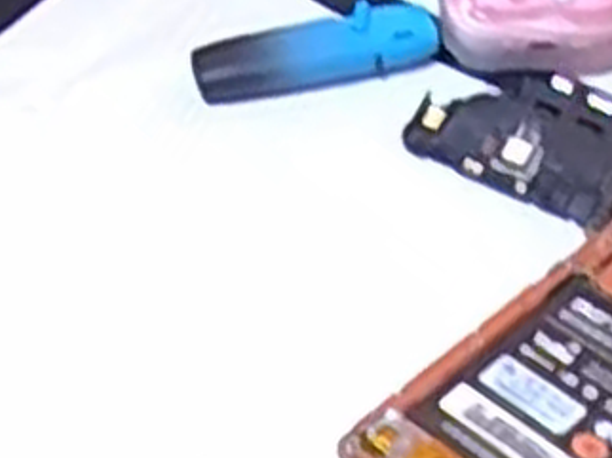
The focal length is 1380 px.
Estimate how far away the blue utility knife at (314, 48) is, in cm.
47.1
